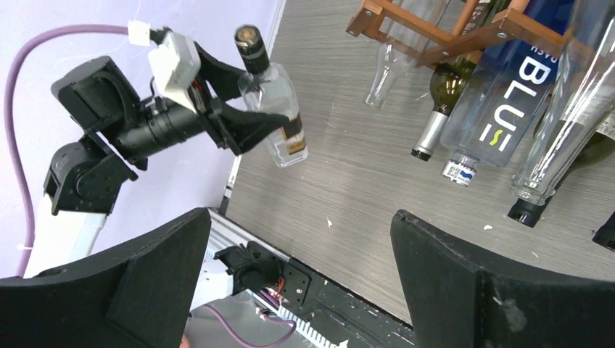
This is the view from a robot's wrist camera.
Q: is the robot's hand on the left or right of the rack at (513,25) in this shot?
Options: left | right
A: left
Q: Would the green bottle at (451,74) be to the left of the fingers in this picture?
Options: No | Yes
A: No
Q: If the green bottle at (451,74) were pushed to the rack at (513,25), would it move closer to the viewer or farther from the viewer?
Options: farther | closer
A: closer
